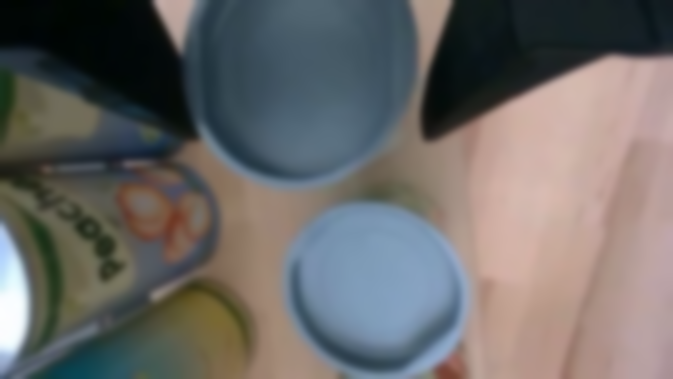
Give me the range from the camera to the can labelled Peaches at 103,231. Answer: ~12.8 cm.
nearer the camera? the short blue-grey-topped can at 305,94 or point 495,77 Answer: Point 495,77.
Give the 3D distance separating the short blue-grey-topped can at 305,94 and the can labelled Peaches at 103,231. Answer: ~9.5 cm.
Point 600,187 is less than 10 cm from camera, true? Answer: No.
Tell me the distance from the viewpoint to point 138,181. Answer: ~15.6 cm.
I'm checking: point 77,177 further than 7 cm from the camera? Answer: Yes.
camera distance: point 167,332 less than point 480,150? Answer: Yes.
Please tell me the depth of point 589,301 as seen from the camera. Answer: ~28.5 cm.
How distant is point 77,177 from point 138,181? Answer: ~2.4 cm.
